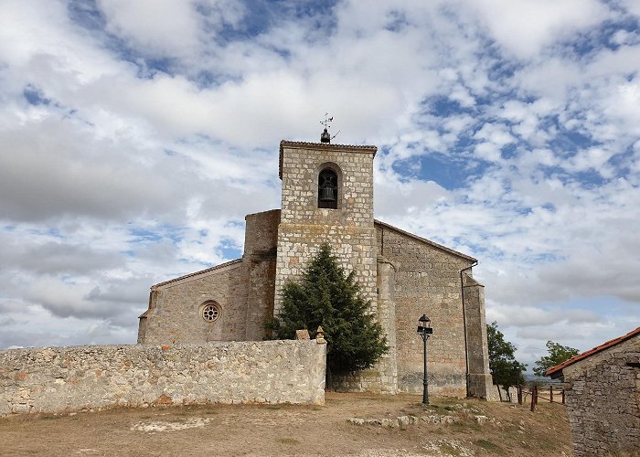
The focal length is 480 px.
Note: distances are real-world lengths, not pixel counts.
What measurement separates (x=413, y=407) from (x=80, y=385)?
8.99m

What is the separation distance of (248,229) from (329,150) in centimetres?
530

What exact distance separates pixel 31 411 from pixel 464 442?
10514 mm

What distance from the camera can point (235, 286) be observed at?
21781 millimetres

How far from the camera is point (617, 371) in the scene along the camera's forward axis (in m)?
10.4

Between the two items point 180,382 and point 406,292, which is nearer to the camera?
point 180,382

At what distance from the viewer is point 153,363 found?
1238 centimetres

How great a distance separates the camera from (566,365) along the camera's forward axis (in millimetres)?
11422

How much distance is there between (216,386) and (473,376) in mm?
12746

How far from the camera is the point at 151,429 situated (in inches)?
397

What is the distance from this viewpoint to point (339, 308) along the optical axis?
18.7 m

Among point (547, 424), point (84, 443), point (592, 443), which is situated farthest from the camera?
point (547, 424)

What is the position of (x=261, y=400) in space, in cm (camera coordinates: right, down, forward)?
(-152, 452, 1265)

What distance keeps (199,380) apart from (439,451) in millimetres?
6105

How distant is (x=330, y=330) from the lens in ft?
57.9

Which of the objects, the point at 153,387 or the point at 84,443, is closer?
the point at 84,443

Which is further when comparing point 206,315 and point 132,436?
point 206,315

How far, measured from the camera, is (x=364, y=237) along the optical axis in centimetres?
2066

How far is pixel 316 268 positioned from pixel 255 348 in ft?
22.5

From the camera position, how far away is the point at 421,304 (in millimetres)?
21969

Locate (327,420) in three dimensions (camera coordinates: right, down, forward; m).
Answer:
(0.19, 4.60, 11.53)

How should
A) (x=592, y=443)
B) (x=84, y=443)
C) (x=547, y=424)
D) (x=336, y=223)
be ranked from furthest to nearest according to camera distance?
(x=336, y=223) → (x=547, y=424) → (x=592, y=443) → (x=84, y=443)

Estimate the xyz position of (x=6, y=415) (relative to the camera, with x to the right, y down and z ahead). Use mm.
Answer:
(-7429, 4436, 11453)
